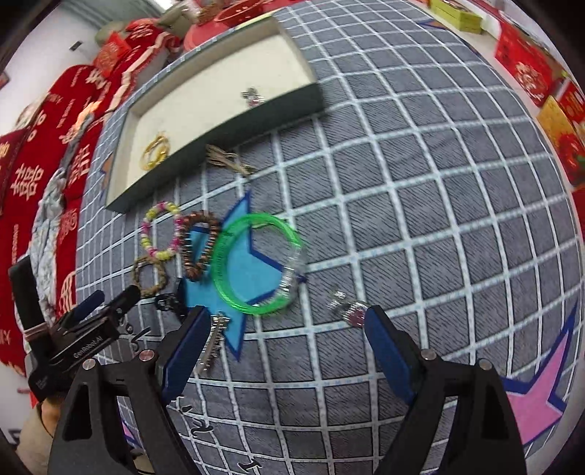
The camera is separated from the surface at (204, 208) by 197 mm.
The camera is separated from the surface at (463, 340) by 111 mm.
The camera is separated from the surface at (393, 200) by 142 mm.
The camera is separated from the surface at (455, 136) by 128 mm.
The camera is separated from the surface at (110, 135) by 350 mm.
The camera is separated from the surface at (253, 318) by 166 mm.
